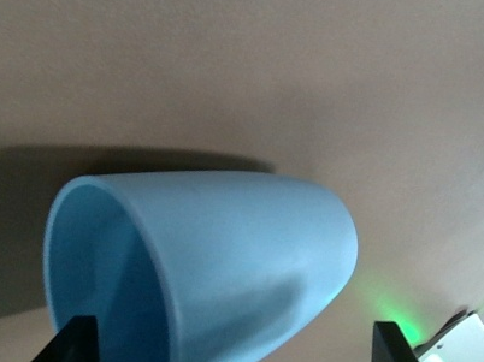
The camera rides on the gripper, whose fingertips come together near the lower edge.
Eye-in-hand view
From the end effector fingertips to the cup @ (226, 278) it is 1.9 inches.
